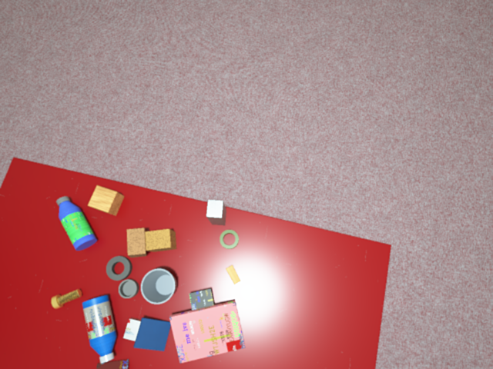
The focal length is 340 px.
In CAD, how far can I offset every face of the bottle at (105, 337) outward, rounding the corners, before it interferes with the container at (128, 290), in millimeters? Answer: Approx. 26 mm
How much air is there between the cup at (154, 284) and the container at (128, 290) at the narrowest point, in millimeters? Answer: Approx. 36 mm
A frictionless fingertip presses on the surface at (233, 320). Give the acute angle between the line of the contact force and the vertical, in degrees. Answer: Approx. 18°
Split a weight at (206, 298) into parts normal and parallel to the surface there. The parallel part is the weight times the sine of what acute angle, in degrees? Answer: Approx. 0°
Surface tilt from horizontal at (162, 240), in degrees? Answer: Approx. 0°
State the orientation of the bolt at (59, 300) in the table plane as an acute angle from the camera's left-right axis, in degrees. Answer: Approx. 22°
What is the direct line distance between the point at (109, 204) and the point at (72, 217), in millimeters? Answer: Approx. 98 mm
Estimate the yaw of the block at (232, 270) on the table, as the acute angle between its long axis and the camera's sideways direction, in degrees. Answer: Approx. 61°
